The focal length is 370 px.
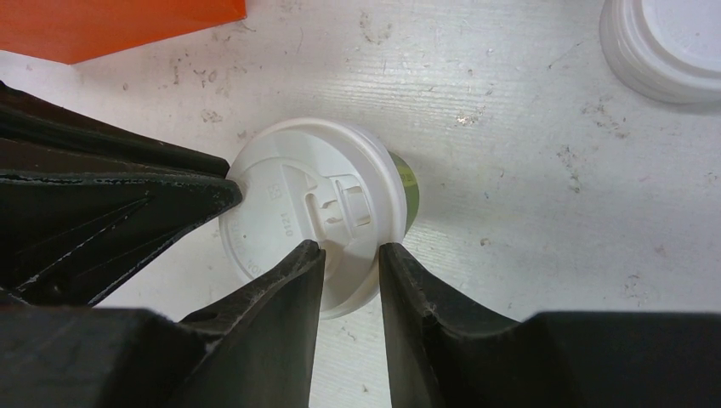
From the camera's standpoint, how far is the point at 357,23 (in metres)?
0.25

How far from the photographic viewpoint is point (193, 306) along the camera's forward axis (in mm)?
343

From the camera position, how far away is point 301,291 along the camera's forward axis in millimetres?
102

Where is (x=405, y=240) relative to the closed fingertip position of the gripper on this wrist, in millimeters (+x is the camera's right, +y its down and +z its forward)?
(37, 8, 114)

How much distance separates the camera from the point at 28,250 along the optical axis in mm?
118

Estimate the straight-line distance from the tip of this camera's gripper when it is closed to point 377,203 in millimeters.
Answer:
22

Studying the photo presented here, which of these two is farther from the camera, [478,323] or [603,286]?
[603,286]

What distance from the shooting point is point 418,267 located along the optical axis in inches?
4.37

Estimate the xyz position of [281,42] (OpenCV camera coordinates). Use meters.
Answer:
(-0.058, -0.121, 0.276)

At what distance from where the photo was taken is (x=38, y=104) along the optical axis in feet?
0.41

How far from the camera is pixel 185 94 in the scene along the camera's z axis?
0.31 m

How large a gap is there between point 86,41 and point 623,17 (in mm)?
379

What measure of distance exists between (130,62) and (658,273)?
17.05 inches

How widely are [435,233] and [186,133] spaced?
227mm

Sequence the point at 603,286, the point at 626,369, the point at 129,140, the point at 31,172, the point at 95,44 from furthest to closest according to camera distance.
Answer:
the point at 95,44
the point at 603,286
the point at 129,140
the point at 31,172
the point at 626,369

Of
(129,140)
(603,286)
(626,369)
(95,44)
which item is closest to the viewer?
(626,369)

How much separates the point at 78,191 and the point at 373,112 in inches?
7.25

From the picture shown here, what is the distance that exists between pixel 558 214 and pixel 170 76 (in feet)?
1.05

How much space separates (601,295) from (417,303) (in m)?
0.20

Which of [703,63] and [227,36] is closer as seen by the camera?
[703,63]

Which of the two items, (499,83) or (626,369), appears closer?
(626,369)

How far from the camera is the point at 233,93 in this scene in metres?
0.30

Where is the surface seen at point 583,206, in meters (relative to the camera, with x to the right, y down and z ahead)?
(0.136, 0.002, 0.221)

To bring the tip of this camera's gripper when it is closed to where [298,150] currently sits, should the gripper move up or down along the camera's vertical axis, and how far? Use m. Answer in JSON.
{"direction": "up", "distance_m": 0.039}

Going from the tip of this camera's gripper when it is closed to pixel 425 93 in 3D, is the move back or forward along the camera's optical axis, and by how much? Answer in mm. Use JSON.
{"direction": "forward", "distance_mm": 95}

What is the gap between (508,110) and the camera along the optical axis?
0.750ft

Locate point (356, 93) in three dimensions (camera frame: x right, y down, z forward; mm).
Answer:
(-1, -78, 261)
